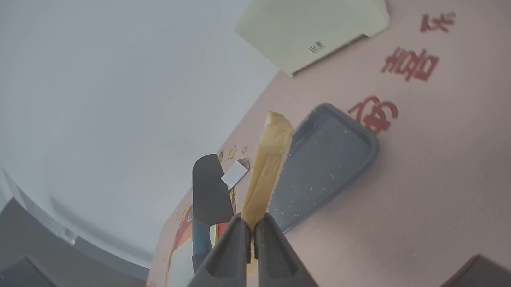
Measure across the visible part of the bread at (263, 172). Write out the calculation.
Real size ≈ 1.2 cm
Endpoints: (252, 169), (279, 177)
Size in pixels = sqrt((279 - 252)^2 + (177 - 169)^2) = 28 px
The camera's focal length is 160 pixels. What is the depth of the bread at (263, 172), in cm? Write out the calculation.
Distance from the camera = focal length * real size / size in pixels = 160 * 1.2 / 28 = 6.9 cm
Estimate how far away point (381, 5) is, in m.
0.149
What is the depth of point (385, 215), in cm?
8.6
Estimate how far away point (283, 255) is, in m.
0.056
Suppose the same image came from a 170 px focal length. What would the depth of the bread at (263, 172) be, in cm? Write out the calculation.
Distance from the camera = focal length * real size / size in pixels = 170 * 1.2 / 28 = 7.3 cm
